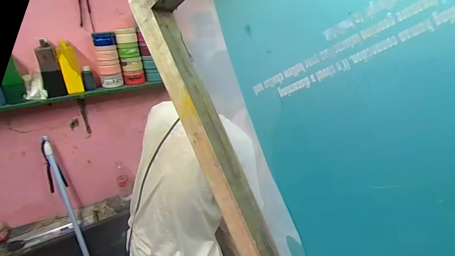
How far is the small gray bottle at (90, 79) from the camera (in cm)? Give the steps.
Edge pixels: (85, 65), (91, 90)
Physical size ≈ 10.6 cm
Size in pixels = √((91 − 85)² + (90 − 65)²) = 26 px
Focal length ≈ 270 px
Distance from the camera = focal length × physical size / size in pixels = 270 × 10.6 / 26 = 110.1 cm
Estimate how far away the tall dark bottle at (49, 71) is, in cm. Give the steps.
Edge pixels: (41, 38), (57, 96)
Physical size ≈ 22.7 cm
Size in pixels = √((57 − 41)² + (96 − 38)²) = 60 px
Distance from the camera = focal length × physical size / size in pixels = 270 × 22.7 / 60 = 102.2 cm
